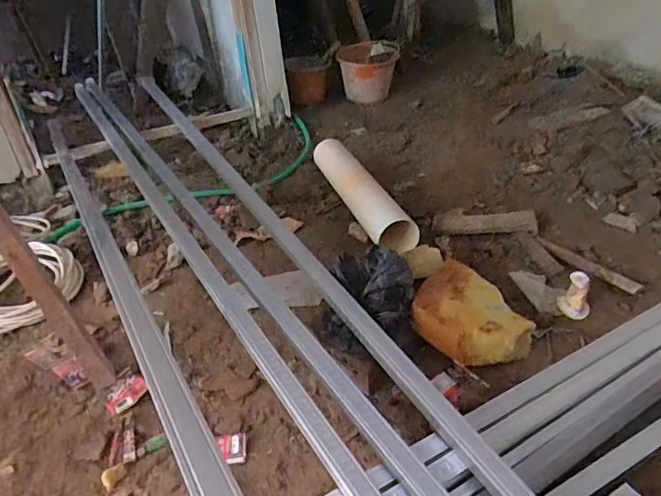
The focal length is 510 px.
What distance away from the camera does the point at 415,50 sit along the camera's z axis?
86.73 inches

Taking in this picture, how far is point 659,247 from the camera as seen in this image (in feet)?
4.168

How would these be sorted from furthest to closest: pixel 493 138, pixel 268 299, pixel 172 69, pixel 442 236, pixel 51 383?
pixel 172 69, pixel 493 138, pixel 442 236, pixel 51 383, pixel 268 299

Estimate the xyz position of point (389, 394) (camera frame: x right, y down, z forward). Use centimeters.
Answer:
(11.3, 28.3, 98.9)

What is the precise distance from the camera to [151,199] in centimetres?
141.1

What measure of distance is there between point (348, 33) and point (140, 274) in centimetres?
133.5

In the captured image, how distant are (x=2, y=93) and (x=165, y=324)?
0.923 metres

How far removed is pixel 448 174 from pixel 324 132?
0.565m

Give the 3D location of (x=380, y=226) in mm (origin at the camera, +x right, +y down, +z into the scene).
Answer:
(131, -57, 1334)

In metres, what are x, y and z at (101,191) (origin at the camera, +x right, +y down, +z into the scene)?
(-0.805, -0.198, 1.838)

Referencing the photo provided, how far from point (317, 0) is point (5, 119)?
1217 millimetres

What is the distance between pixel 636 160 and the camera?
5.201ft

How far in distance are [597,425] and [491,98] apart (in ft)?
4.642

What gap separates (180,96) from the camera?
2531 mm

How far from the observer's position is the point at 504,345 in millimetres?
969

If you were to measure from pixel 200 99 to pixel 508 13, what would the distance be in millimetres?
1491

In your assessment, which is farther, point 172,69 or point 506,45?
point 172,69

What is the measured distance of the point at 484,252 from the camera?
133.4 centimetres

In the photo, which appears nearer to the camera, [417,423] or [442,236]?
[417,423]

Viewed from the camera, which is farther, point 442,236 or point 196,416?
point 442,236

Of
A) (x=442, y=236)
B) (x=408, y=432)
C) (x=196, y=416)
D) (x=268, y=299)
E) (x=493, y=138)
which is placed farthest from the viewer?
(x=493, y=138)

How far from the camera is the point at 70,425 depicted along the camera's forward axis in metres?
1.036

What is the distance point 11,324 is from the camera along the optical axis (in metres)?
1.323
